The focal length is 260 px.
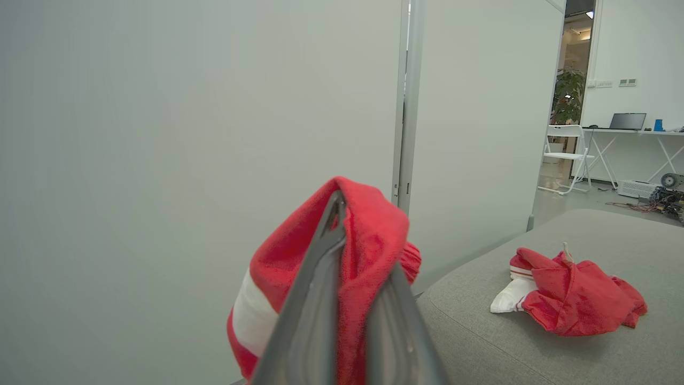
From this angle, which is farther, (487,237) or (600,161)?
(600,161)

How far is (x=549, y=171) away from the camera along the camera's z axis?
12.448 feet

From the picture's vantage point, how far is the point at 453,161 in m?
0.90

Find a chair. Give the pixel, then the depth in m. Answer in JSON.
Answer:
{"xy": [566, 154], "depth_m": 3.017}

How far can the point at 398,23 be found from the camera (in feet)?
2.17

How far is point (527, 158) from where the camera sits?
1.22 metres

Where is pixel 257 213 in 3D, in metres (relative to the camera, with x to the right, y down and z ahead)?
(-0.180, 0.060, 0.555)

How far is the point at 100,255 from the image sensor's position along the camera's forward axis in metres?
0.41

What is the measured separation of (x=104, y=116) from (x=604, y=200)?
4.09 meters

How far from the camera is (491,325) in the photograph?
0.44 metres

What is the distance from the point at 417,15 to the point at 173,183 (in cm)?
70.9

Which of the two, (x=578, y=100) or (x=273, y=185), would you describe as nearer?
(x=273, y=185)

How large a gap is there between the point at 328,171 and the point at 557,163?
4399 mm

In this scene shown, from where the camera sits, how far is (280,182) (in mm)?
569

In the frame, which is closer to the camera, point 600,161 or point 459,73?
point 459,73

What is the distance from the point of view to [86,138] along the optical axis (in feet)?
1.23

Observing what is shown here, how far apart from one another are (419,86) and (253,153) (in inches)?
19.72

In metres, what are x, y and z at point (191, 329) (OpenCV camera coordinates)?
(-0.310, 0.298, 0.524)
